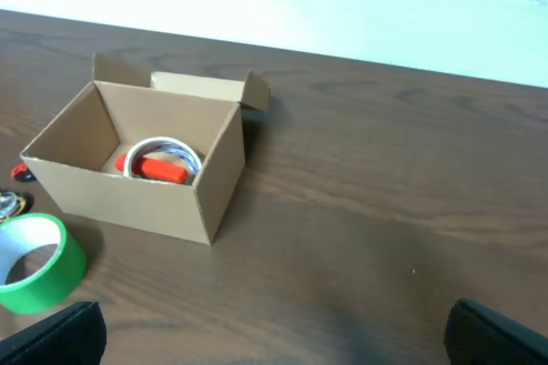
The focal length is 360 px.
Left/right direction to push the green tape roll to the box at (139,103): right.
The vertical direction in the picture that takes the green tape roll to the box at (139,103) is up.
